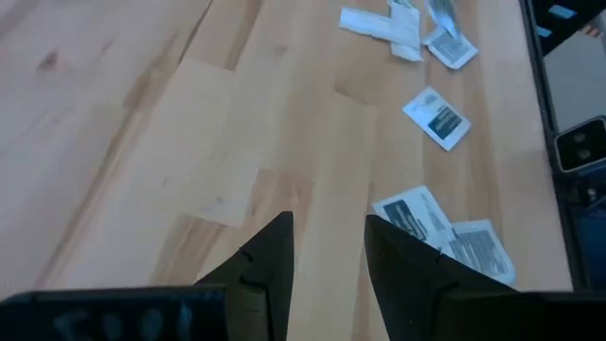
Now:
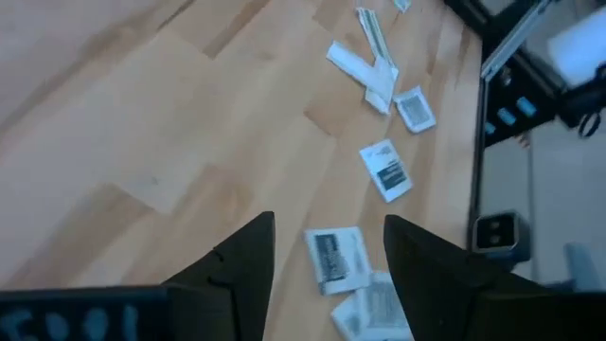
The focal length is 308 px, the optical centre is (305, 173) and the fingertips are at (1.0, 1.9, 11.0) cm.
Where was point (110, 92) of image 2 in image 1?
[159, 134]
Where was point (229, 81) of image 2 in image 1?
[256, 86]
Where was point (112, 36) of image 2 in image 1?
[144, 84]
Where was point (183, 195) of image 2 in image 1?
[248, 205]
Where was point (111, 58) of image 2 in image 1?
[149, 103]
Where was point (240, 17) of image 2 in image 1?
[247, 18]
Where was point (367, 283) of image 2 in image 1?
[451, 238]
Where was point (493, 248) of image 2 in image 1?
[584, 165]
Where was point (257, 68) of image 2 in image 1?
[276, 64]
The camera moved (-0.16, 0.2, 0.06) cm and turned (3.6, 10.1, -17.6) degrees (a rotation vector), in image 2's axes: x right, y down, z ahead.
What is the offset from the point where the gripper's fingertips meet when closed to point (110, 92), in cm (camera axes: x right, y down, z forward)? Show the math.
In image 1: (159, 134)
Lens distortion: small
Corrected for the turn = (159, 134) rotated by (-3.6, -10.1, 17.6) degrees = (107, 95)
Parallax in x = 107 - 110 = -3 px, too small to triangulate
Depth by eye: about 20.3 cm
Right of the camera: about -13.1 cm
Down from the camera: about -5.4 cm
Offset = (right, down, depth) - fingertips = (-13.1, -5.4, 20.3) - (1.0, 1.9, 11.0) = (-14.1, -7.3, 9.3) cm
Between the fingers? no
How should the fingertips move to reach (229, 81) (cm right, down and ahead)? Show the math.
In image 1: (256, 86)
Lens distortion: small
Corrected for the turn = (256, 86) rotated by (-3.6, -10.1, 17.6) degrees = (227, 84)
Parallax in y = 84 - 81 = 3 px, too small to triangulate
Depth by eye: about 25.4 cm
Right of the camera = (x - centre x) * depth / focal length = (229 - 305) * 25.4 / 308 = -6.3 cm
Down from the camera = (y - centre y) * depth / focal length = (81 - 173) * 25.4 / 308 = -7.6 cm
Offset = (right, down, depth) - fingertips = (-6.3, -7.6, 25.4) - (1.0, 1.9, 11.0) = (-7.3, -9.5, 14.4) cm
Between the fingers? no
